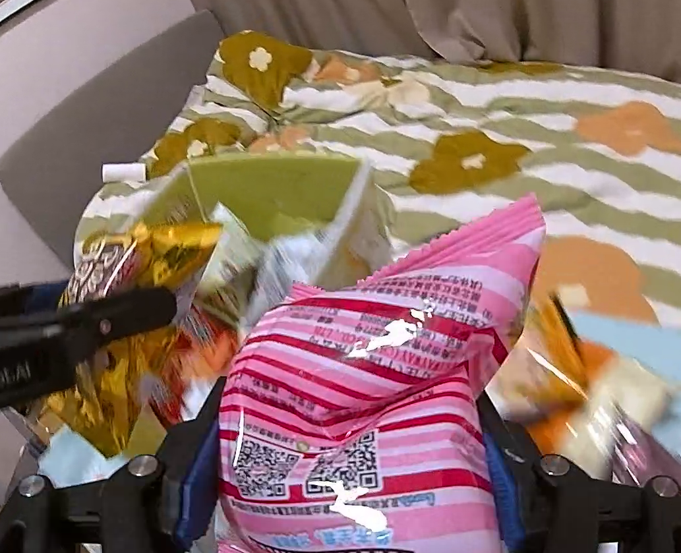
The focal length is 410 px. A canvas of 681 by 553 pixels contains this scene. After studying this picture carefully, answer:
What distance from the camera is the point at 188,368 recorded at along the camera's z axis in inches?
13.67

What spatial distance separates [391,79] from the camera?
1056mm

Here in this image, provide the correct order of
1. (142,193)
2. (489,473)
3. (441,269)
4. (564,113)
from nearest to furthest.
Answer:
(489,473) → (441,269) → (564,113) → (142,193)

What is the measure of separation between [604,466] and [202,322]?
1.169 feet

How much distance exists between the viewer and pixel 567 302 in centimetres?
52.4

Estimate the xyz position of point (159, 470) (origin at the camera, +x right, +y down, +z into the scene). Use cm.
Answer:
(-3.8, 4.0, 7.1)

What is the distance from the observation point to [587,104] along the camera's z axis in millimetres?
790

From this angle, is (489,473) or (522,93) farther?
(522,93)

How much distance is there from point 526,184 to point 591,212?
133 mm

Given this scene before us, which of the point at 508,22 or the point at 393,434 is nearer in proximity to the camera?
the point at 393,434

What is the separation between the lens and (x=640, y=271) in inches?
20.22

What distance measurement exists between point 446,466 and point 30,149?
1393 millimetres

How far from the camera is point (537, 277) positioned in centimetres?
56.8

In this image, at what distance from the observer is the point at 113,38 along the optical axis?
112.9 cm

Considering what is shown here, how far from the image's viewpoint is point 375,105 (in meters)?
1.030

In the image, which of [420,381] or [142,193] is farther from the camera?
[142,193]

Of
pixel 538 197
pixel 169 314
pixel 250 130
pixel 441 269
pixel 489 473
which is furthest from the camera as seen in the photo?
pixel 250 130

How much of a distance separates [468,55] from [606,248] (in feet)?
2.642

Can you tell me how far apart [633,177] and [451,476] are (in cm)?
81.7

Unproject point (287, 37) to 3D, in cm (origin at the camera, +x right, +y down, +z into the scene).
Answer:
(-21.7, -97.3, 143.5)

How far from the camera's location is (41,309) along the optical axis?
0.161 m

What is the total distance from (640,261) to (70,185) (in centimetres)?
150.0

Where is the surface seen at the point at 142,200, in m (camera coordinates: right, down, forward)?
(-0.490, -0.189, 0.907)
